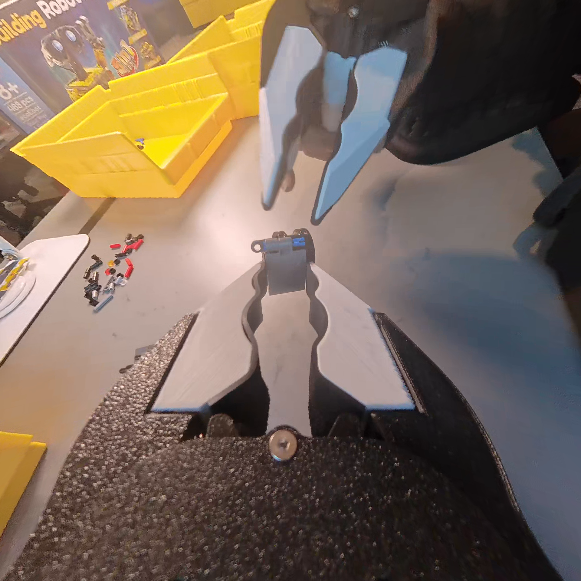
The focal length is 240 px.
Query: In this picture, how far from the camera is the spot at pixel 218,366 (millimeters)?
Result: About 74mm.
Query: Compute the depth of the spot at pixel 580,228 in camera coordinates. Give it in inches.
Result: Approximately 6.0in.
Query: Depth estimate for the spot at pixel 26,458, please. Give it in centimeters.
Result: Maybe 19.2cm.
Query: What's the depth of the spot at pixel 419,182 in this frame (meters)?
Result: The depth is 0.249m.
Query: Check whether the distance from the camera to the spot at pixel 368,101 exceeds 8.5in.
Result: No
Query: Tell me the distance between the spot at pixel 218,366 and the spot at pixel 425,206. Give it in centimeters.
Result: Roughly 24.0cm in a straight line.
